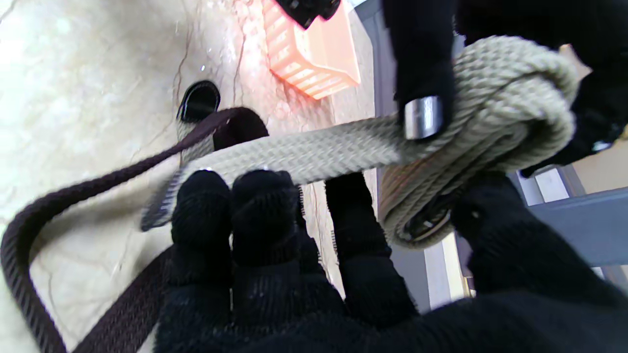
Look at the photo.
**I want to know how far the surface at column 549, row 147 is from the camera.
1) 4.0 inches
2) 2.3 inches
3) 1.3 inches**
1)

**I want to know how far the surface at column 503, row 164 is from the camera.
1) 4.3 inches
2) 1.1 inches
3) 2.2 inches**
1)

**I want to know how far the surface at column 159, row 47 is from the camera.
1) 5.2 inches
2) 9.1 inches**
2)

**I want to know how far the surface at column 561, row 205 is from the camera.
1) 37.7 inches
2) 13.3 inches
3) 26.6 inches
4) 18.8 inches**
2)

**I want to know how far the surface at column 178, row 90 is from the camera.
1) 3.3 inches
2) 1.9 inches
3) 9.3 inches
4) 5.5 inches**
3)

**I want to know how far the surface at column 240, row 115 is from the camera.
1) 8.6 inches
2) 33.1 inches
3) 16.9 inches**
1)

